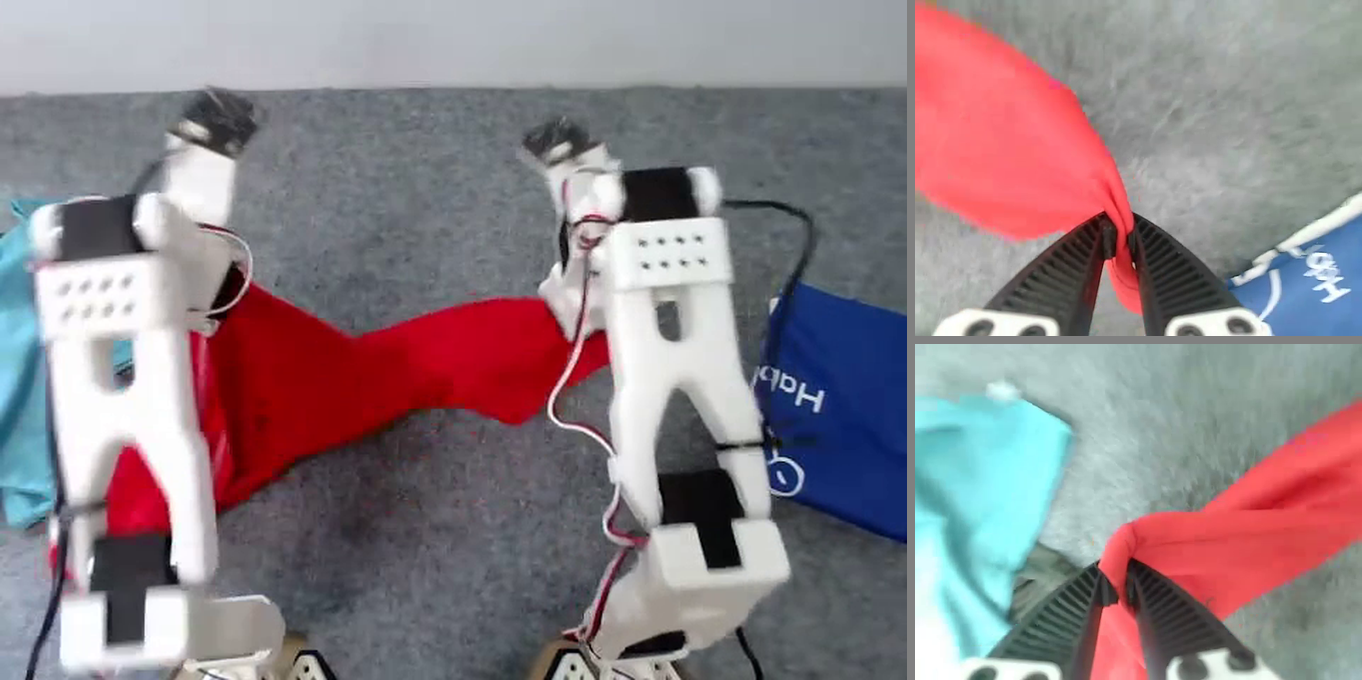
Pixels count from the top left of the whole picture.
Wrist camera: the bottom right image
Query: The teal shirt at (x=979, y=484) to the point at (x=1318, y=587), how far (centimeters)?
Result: 28.6 cm
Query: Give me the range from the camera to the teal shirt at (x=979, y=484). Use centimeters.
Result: 26.3 cm
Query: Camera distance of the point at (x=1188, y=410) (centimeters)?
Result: 24.1 cm
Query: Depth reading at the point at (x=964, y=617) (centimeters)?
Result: 24.9 cm
